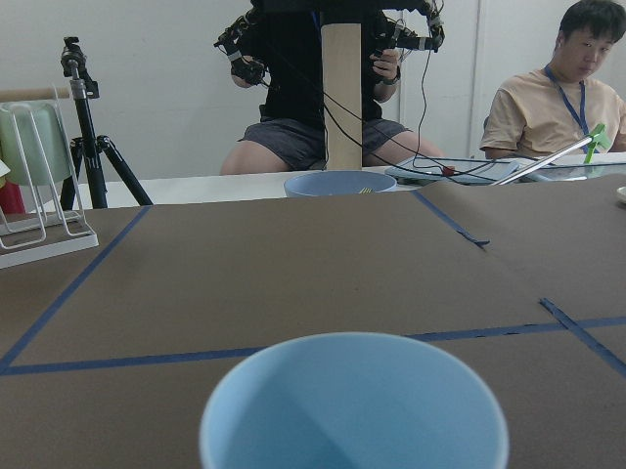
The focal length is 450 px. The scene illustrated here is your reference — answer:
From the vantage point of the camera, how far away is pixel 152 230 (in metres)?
0.574

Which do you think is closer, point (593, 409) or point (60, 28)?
point (593, 409)

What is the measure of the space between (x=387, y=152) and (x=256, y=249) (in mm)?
1080

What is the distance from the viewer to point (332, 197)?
2.244ft

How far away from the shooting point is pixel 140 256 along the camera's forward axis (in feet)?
1.607

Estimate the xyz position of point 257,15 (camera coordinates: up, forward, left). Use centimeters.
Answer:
(59.1, 120.8, 14.8)

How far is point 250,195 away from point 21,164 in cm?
63.5

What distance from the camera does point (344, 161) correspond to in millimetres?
1281

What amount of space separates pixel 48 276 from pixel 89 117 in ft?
1.431

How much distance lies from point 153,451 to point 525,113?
1830mm

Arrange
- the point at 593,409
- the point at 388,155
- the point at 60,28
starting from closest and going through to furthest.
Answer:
the point at 593,409 → the point at 388,155 → the point at 60,28

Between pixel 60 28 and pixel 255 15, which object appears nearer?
pixel 255 15

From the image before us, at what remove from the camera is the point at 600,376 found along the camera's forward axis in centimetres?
27.3

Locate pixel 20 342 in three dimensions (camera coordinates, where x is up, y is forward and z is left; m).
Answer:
(-0.078, 0.337, 0.218)

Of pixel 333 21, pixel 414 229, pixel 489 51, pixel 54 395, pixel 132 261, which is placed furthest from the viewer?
pixel 489 51

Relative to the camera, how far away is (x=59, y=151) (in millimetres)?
526

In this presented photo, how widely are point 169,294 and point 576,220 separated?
46.9 cm

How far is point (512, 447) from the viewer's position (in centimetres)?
22.5

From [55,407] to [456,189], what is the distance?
0.592 meters

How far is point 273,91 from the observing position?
159.0 cm

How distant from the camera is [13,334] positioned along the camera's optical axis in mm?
348

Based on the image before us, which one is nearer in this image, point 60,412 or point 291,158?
point 60,412

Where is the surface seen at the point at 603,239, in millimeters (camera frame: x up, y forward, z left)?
(-3, 480, -307)
